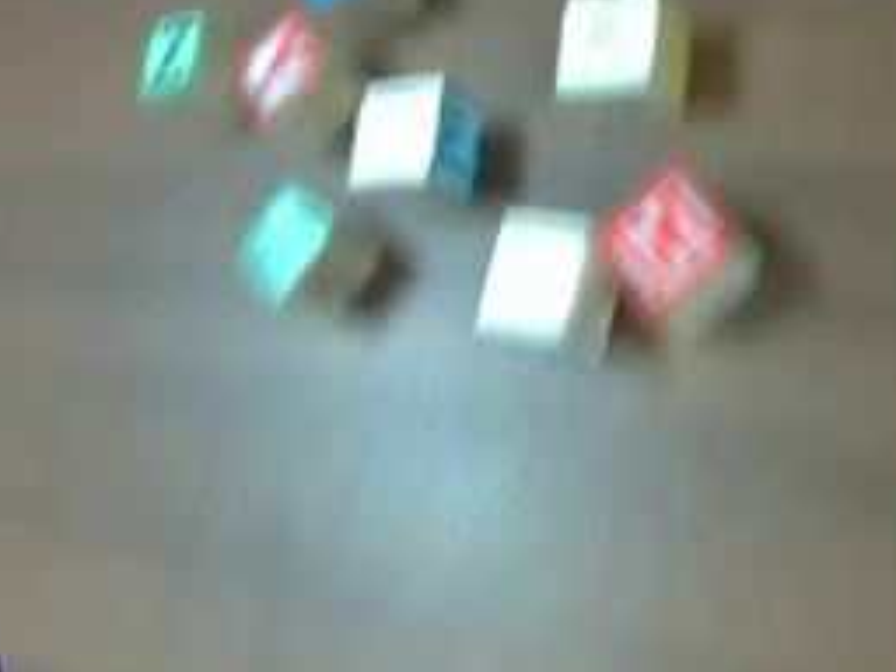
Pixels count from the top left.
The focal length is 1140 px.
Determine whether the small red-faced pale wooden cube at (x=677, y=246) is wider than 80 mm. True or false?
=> false
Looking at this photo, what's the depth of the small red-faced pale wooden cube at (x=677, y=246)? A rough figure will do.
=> 312 mm from the camera.
